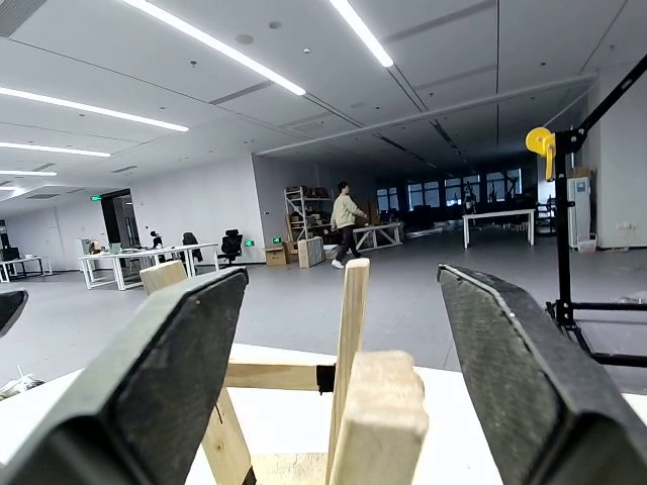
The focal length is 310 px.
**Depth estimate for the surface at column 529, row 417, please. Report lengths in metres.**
About 0.058 metres.

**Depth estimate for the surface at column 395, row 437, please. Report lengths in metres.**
About 0.077 metres.

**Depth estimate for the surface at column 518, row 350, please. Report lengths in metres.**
About 0.060 metres.

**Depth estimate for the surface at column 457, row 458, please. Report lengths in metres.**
About 0.331 metres.

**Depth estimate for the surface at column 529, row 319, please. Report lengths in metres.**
About 0.062 metres.

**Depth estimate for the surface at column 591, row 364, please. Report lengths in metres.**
About 0.056 metres.

